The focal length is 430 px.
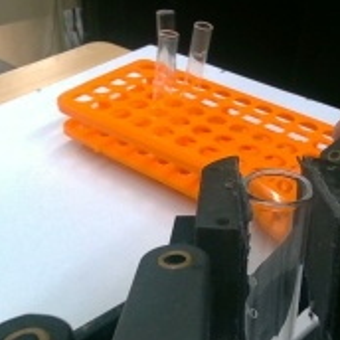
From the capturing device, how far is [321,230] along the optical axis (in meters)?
0.084

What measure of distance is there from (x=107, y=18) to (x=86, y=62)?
0.910 metres

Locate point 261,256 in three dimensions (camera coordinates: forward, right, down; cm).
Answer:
(8.9, 2.0, 1.8)

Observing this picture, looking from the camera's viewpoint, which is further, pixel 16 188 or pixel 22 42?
pixel 22 42

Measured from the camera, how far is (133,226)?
33.2 cm

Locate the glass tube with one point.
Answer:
[275,256]

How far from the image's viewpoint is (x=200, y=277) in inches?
2.67

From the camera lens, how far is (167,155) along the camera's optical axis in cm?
33.6

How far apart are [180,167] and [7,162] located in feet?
0.527

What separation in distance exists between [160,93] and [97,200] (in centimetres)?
11.8

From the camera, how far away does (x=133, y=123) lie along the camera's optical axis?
14.28 inches

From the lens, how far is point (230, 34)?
1.261 metres

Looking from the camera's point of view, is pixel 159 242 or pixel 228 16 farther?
pixel 228 16

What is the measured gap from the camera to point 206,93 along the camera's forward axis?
1.334ft

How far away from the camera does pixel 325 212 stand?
0.082 meters

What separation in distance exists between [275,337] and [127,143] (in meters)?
0.303

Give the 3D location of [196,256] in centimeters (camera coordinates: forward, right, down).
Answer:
(7.4, 0.5, 1.5)

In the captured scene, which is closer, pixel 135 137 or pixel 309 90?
pixel 135 137
